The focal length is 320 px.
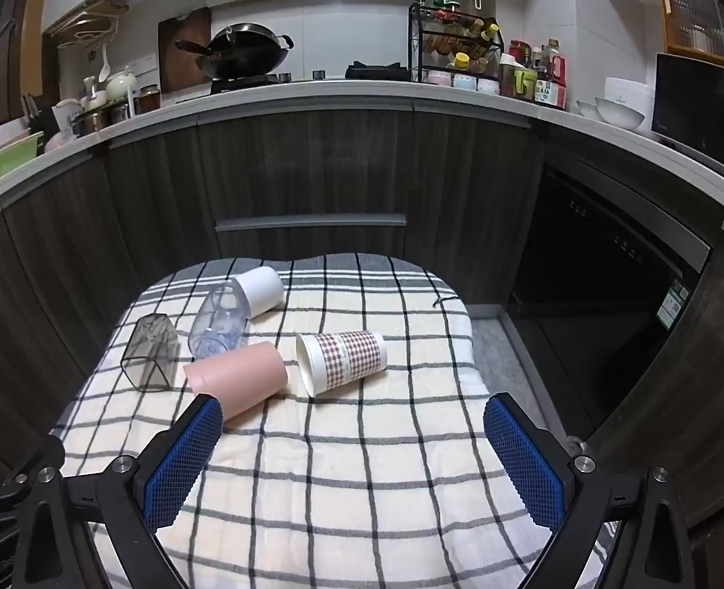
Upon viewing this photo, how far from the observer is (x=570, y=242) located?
679 mm

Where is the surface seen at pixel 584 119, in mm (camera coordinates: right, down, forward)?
(502, -398, 503)

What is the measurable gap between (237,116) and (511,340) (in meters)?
1.120

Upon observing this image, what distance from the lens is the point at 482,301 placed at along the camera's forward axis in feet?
3.591

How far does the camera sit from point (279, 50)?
782mm

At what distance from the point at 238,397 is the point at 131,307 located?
0.353 meters

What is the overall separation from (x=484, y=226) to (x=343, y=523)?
89.7 cm

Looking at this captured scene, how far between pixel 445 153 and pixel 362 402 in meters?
0.712

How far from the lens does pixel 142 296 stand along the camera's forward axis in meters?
0.497

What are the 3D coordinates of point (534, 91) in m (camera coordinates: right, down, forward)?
(0.549, -0.646, 0.746)

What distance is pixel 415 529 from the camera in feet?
0.727

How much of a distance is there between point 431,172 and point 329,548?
85.7 centimetres

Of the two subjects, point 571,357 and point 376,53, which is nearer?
point 571,357

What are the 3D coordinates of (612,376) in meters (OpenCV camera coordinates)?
(0.546, 0.171, 0.514)

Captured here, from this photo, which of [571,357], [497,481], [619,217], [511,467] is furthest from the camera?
[571,357]

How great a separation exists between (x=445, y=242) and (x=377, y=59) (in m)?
0.835

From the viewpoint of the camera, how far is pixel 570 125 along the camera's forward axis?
1.834 ft

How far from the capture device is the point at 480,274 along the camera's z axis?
1024 mm

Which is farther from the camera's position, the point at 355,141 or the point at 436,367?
the point at 355,141

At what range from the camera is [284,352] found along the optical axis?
1.324 feet

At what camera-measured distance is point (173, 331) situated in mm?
384

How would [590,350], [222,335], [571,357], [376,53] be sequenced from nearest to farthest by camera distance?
[222,335] → [590,350] → [571,357] → [376,53]
